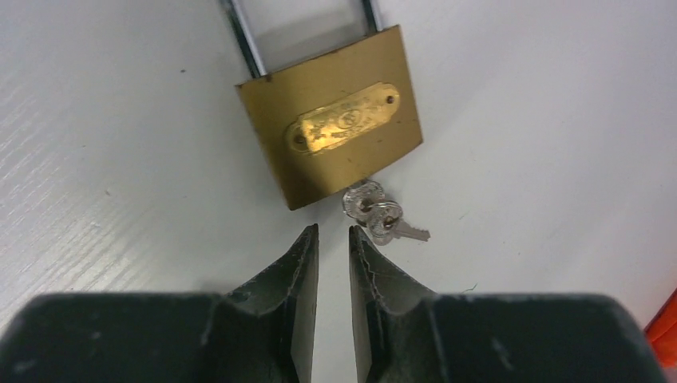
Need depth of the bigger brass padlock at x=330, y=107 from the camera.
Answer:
12.4 centimeters
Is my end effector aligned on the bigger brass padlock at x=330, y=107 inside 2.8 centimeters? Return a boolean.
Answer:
false
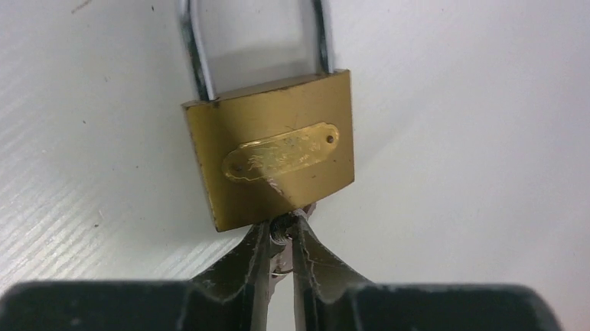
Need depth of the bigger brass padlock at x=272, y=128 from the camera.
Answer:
12.4 centimeters
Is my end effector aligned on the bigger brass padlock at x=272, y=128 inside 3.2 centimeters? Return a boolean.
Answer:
false
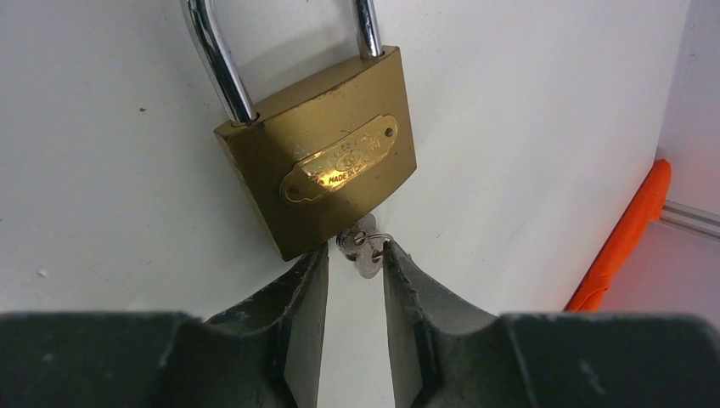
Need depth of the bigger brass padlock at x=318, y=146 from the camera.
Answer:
11.3 centimeters
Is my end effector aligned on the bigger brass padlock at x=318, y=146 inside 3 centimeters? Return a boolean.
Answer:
false
